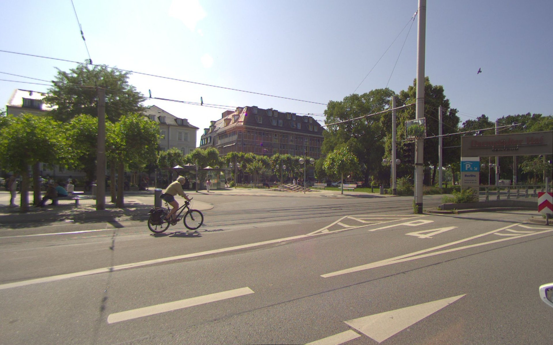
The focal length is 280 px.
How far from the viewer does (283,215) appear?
13259 mm

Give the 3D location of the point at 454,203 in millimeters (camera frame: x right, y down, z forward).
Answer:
(9634, 1539, 15505)

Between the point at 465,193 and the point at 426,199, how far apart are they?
5.20m

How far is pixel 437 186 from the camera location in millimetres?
34011

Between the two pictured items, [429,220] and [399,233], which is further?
[429,220]

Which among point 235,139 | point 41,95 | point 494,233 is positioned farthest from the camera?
point 235,139

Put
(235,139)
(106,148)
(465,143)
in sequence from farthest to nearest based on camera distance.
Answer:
(235,139) > (465,143) > (106,148)

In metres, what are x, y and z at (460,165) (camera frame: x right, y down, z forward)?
(10.71, -0.50, 16.69)

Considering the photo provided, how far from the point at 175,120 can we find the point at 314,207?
62.1 m

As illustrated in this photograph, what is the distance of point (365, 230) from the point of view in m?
8.59

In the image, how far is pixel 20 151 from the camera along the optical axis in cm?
1284

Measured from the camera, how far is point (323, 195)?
2796 centimetres

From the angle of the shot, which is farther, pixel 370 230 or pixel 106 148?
pixel 106 148

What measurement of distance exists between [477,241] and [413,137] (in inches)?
304

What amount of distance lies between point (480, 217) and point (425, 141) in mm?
29690

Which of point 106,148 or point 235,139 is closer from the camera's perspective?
point 106,148

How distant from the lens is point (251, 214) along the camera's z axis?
521 inches

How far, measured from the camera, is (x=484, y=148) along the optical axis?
53.6 ft

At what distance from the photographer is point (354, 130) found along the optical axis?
54216 mm

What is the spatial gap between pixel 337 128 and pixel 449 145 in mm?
23711

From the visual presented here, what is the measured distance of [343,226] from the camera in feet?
30.9

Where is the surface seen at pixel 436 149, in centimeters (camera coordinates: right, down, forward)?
(2142, -332, 3853)

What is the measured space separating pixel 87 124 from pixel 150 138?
2965 millimetres
